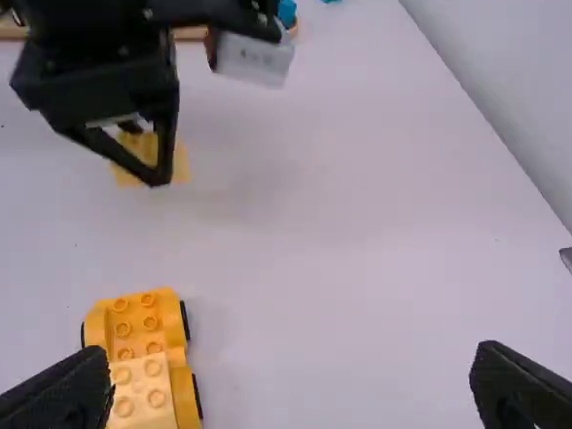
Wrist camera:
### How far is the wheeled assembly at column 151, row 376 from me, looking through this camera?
0.202 meters

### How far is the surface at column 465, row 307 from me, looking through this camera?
0.300 meters

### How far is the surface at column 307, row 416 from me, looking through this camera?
0.237 meters

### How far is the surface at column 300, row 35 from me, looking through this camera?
0.491 meters

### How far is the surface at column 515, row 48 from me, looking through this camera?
0.439 meters

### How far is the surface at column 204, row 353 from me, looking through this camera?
0.250 meters

